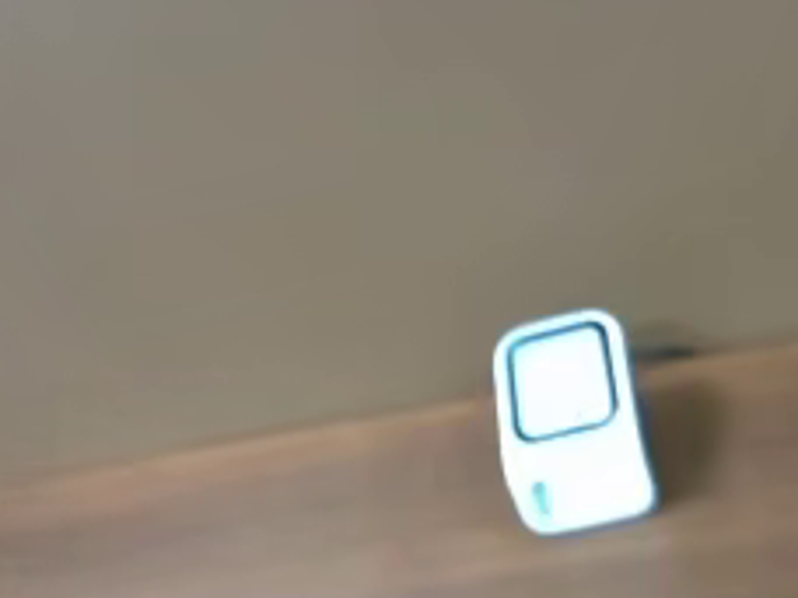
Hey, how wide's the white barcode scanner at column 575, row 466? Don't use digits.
Three inches
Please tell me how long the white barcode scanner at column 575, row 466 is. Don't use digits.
Five inches
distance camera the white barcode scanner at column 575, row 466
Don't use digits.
Twenty-eight inches
